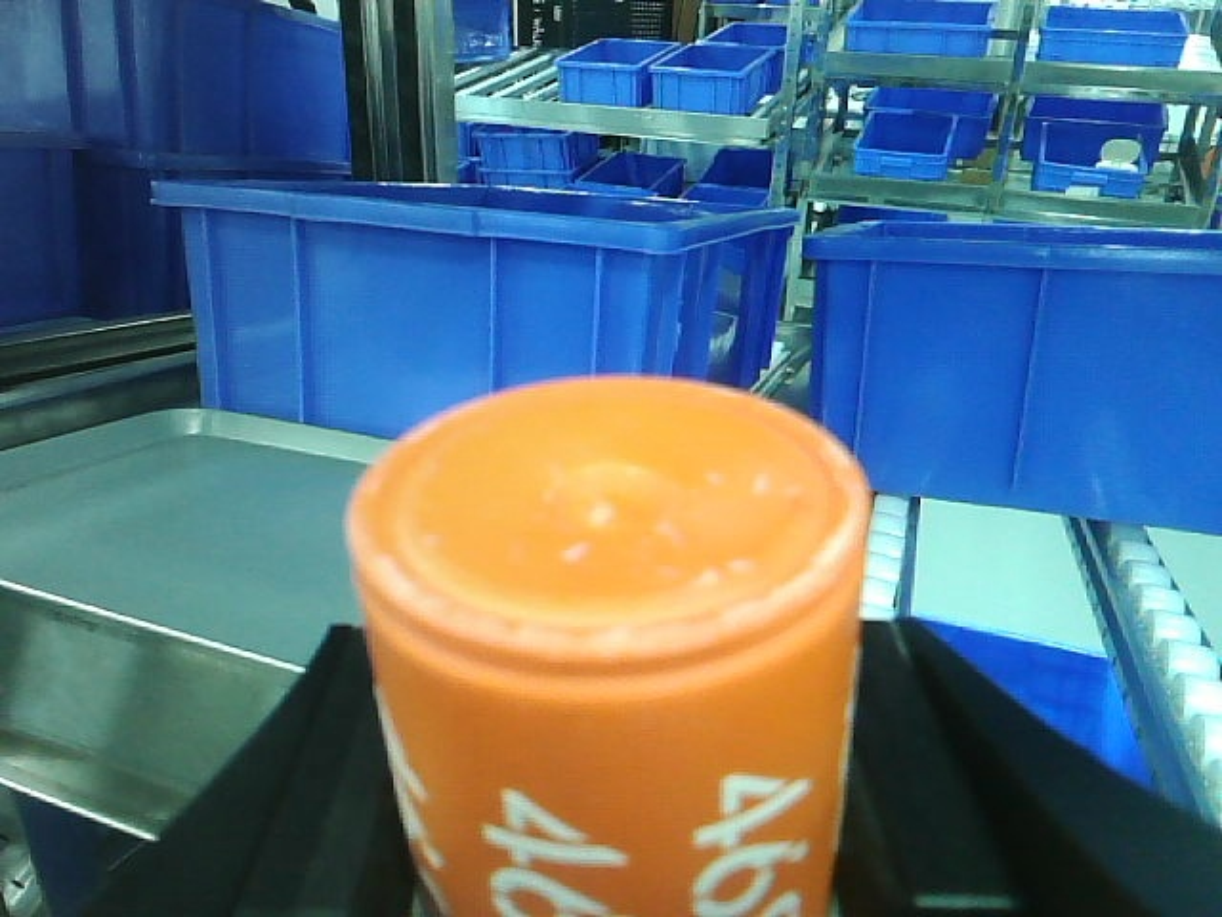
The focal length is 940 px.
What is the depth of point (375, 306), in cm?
59.4
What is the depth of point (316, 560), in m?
0.45
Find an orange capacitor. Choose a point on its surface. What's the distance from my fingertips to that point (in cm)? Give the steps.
Where the fingertips would meet: at (612, 661), depth ≈ 12.0 cm
Orange capacitor: at (608, 612), depth ≈ 7.0 cm
Ahead = object depth - fingertip depth = 7.0 - 12.0 = -5.0 cm
Right of the fingertips ≈ 0.0 cm
Down from the fingertips ≈ -1.6 cm
Straight-line distance = √(ahead² + right² + down²) = √((-5.0)² + 0.0² + (-1.6)²) = 5.2 cm
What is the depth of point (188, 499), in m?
0.52
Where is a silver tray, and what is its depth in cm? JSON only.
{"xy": [174, 518], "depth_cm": 49.3}
